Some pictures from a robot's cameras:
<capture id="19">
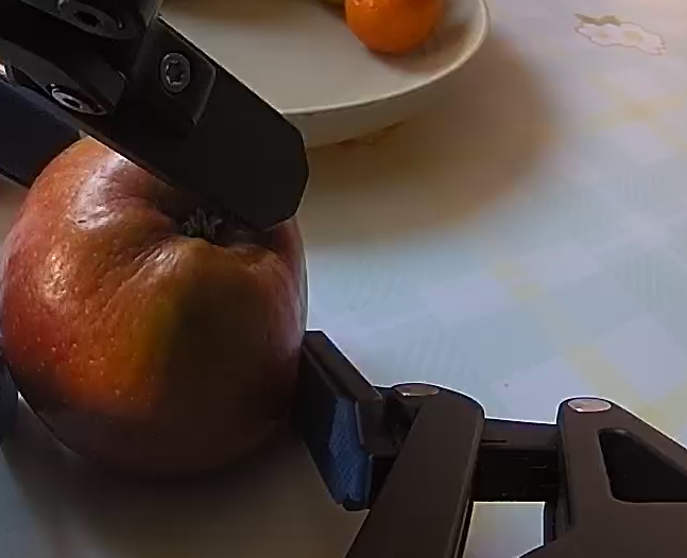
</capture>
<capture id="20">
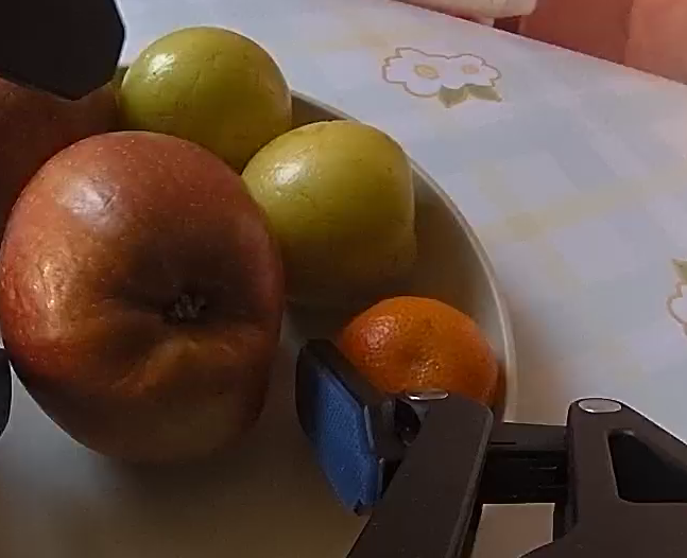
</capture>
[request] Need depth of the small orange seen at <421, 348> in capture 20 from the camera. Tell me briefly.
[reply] Looks like 0.162 m.
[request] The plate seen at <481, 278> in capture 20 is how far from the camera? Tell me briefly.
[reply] Its depth is about 0.186 m.
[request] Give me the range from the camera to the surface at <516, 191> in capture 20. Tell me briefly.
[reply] I'd estimate 0.250 m.
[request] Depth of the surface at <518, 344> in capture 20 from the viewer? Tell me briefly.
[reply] Maybe 0.210 m.
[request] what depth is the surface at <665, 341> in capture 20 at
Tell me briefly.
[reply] Approximately 0.214 m.
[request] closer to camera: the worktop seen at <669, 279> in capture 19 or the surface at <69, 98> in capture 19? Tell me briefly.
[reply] That's the surface at <69, 98> in capture 19.
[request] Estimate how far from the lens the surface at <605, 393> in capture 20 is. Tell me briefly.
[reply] About 0.202 m.
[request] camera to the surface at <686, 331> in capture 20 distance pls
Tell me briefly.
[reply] 0.217 m from the camera.
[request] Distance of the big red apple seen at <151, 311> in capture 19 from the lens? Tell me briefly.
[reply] About 0.106 m.
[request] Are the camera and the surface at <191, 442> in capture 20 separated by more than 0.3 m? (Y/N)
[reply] N.
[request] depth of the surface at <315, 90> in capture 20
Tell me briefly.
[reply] It's 0.276 m away.
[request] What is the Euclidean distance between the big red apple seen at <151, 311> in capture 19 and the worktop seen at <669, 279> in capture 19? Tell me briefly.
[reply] Approximately 0.162 m.
